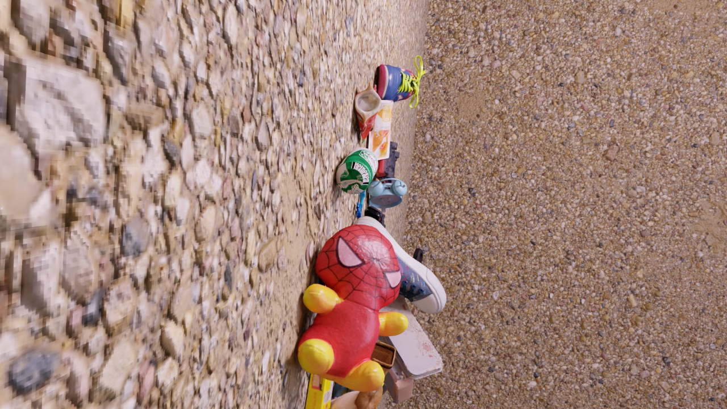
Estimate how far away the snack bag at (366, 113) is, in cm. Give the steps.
Edge pixels: (356, 93), (366, 138)
Physical size ≈ 8.1 cm
Size in the image = sqrt((366 - 356)^2 + (138 - 93)^2) = 46 px
Focal length ≈ 520 px
Distance from the camera = focal length * physical size / size in the image = 520 * 8.1 / 46 = 91.6 cm
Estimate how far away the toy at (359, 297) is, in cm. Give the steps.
Edge pixels: (353, 224), (353, 390)
Physical size ≈ 21.7 cm
Size in the image = 390 - 224 = 166 px
Distance from the camera = focal length * physical size / size in the image = 520 * 21.7 / 166 = 68.0 cm
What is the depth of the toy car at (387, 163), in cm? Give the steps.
Edge pixels: (392, 141), (383, 177)
Physical size ≈ 8.5 cm
Size in the image = sqrt((392 - 383)^2 + (177 - 141)^2) = 37 px
Distance from the camera = focal length * physical size / size in the image = 520 * 8.5 / 37 = 119.5 cm
